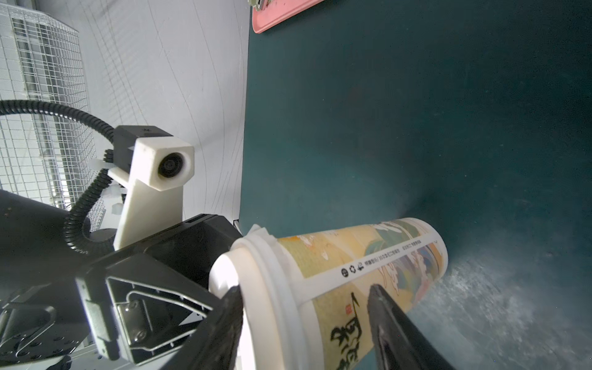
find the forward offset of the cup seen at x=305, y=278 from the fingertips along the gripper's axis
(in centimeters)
0.9
